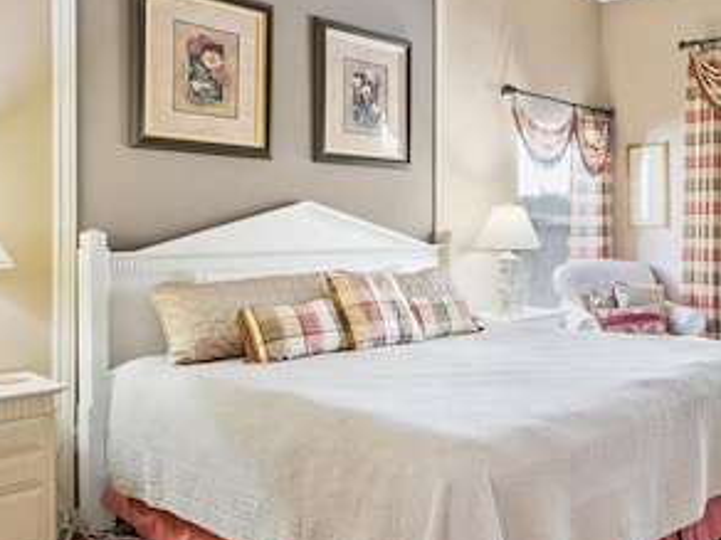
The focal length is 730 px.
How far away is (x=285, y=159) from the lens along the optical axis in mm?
3859

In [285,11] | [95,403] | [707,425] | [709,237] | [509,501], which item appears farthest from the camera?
[709,237]

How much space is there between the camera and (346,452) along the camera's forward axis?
2.03m

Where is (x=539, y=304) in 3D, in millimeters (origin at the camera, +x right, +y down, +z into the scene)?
(1298, 252, 5163)

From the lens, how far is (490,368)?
104 inches

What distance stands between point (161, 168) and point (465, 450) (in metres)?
2.20

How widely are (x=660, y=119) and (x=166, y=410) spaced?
400 cm

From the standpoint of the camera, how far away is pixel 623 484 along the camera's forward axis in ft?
6.65

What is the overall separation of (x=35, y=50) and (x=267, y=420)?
180 centimetres

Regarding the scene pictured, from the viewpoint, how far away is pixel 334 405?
2216 mm

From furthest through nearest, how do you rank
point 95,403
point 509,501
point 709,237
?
point 709,237
point 95,403
point 509,501

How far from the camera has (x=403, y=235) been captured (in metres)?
4.27

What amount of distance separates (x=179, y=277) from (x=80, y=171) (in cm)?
57

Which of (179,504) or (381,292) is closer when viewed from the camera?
(179,504)

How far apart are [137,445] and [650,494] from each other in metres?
1.84

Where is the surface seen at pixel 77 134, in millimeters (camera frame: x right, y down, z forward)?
(-1078, -550, 3247)

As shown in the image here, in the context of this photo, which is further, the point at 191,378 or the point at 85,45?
the point at 85,45

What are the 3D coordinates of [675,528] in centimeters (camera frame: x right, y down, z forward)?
(100, 83, 221)

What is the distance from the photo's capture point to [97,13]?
10.8 feet

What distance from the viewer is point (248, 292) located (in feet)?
10.7

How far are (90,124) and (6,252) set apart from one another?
63 centimetres

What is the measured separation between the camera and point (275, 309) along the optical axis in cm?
310

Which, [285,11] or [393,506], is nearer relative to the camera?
[393,506]
